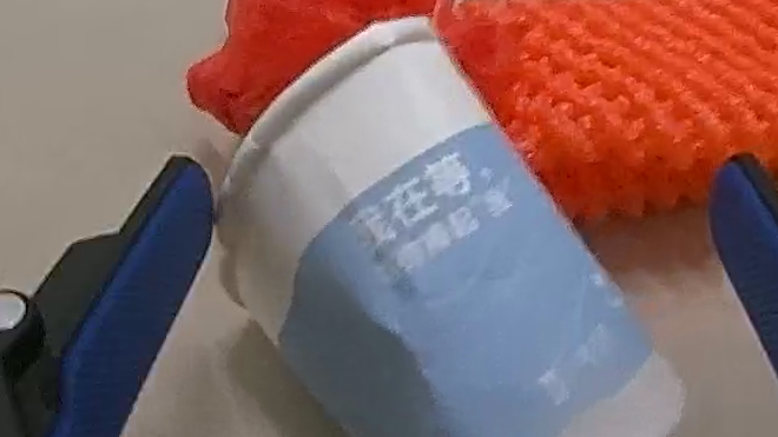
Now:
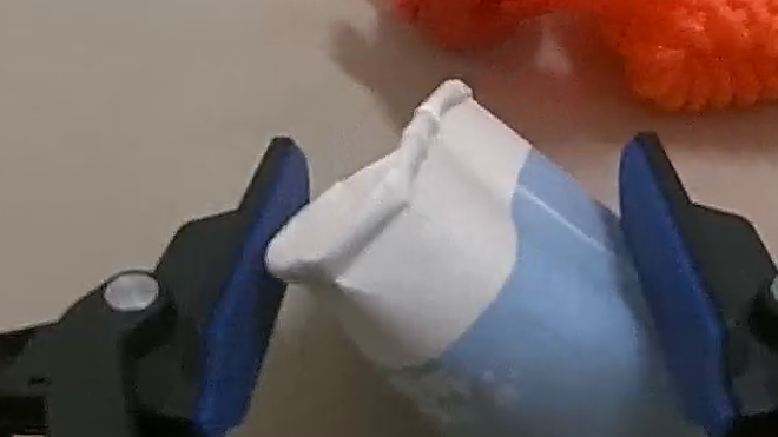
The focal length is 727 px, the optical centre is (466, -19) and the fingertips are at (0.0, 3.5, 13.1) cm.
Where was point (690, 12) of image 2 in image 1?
[524, 126]
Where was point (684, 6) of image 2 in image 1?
[518, 119]
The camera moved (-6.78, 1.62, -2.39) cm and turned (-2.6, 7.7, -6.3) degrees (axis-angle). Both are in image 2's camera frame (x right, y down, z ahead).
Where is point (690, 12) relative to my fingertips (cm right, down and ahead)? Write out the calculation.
Match in image 1: (524, 126)
Lens distortion: small
Without the rotation = (524, 126) rotated by (2.6, -7.7, 6.3) degrees = (412, 92)
Disparity in x = 412 - 690 = -278 px
Pixels from centre = 412 - 466 = -54 px
Depth = (focal length * move right - pixels from centre * move ahead) / disparity = (727 * (-6.78) - (-54) * (-2.39)) / (-278) = (-4929.06 - 129.06) / (-278) = -5058.12 / (-278) = 18.2 cm
Right of the camera: about 5.8 cm
Down from the camera: about 0.8 cm
Offset = (right, down, depth) - fingertips = (5.8, 0.8, 18.2) - (0.0, 3.5, 13.1) = (5.8, -2.7, 5.1) cm
Between the fingers? no
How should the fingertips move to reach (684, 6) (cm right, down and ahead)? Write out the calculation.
Match in image 1: (518, 119)
Lens distortion: small
Without the rotation = (518, 119) rotated by (2.6, -7.7, 6.3) degrees = (407, 85)
Disparity in x = 407 - 684 = -277 px
Pixels from centre = 407 - 466 = -59 px
Depth = (focal length * move right - pixels from centre * move ahead) / disparity = (727 * (-6.78) - (-59) * (-2.39)) / (-277) = (-4929.06 - 141.01) / (-277) = -5070.07 / (-277) = 18.3 cm
Right of the camera: about 5.7 cm
Down from the camera: about 0.6 cm
Offset = (right, down, depth) - fingertips = (5.7, 0.6, 18.3) - (0.0, 3.5, 13.1) = (5.7, -2.9, 5.2) cm
Between the fingers? no
